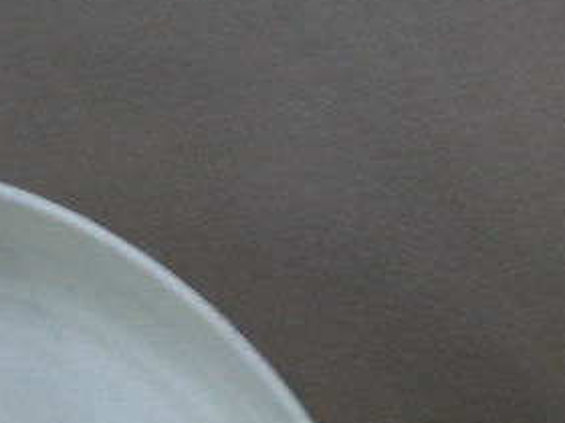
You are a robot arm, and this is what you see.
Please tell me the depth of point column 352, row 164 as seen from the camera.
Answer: 165 mm
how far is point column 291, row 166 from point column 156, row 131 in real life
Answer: 26 mm
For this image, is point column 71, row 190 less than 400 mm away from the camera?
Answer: yes
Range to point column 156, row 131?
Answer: 173 mm
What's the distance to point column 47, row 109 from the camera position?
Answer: 178 mm
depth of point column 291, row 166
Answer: 167 mm
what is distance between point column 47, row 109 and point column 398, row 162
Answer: 67 mm
